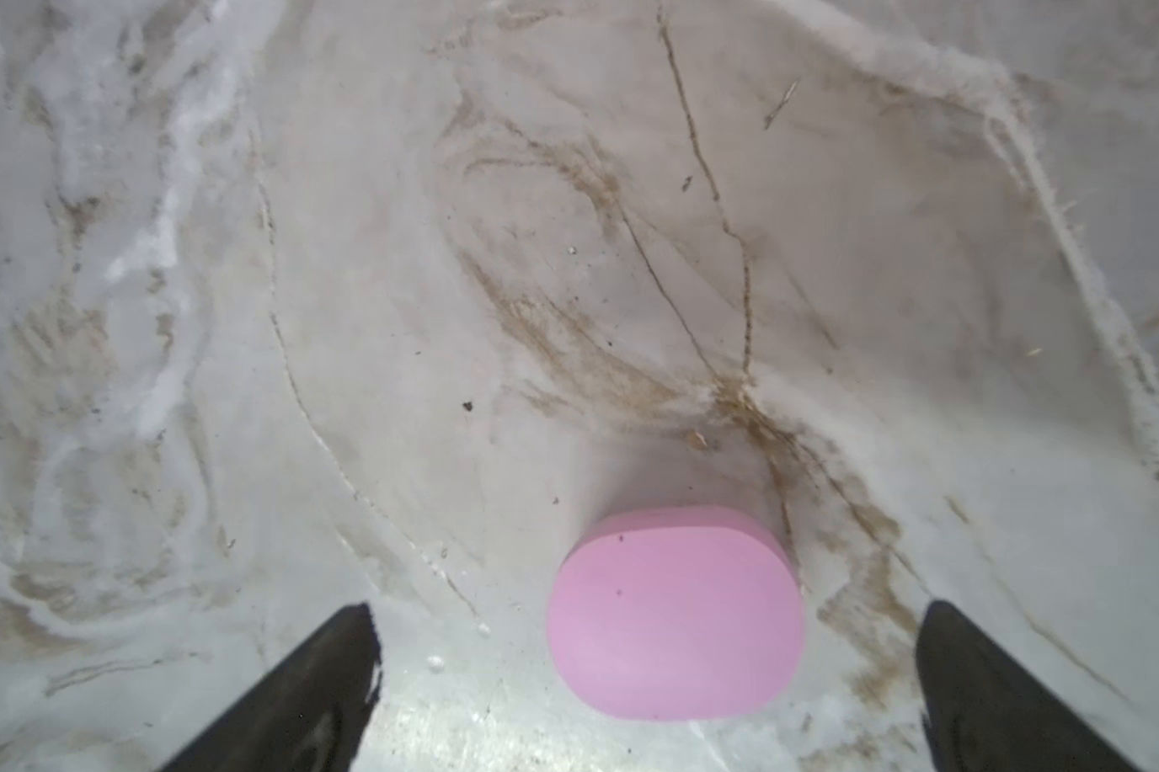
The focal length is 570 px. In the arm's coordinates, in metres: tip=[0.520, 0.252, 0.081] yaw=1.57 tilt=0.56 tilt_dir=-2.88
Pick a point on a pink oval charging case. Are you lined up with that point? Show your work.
Pink oval charging case: at (673, 605)
Where the gripper would land: (665, 560)
Gap right in the image ~ 0.002 m
Gap up in the image ~ -0.010 m
Image right, in the arm's axes = (cos(yaw), sin(yaw)) = (cos(1.57), sin(1.57)) = (0.001, 1.000)
Image up, in the arm's axes = (-sin(yaw), cos(yaw)) = (-1.000, 0.001)
Move = gap right * image right + gap up * image up = 0.002 * (0.001, 1.000) + (-0.010) * (-1.000, 0.001) = (0.010, 0.002) m
New position = tip + move = (0.520, 0.252) + (0.010, 0.002) = (0.530, 0.254) m
Distance to move = sqrt(0.010**2 + 0.002**2) = 0.010 m
Lined up (within 0.02 m)? 0.010 < 0.02, so yes
